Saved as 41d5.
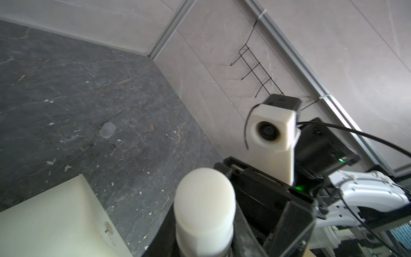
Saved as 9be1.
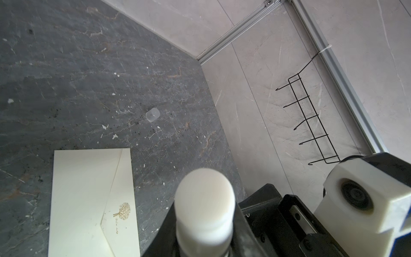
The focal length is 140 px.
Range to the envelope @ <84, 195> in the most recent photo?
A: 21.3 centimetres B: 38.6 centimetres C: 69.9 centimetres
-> A
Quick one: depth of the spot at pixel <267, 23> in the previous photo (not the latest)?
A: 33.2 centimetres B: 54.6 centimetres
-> B
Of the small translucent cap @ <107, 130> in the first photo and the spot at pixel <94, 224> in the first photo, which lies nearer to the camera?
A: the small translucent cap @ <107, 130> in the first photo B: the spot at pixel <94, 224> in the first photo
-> B
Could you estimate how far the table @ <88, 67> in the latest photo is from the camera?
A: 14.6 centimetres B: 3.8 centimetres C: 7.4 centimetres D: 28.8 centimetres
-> D
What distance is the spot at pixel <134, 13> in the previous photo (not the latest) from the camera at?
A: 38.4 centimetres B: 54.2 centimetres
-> B
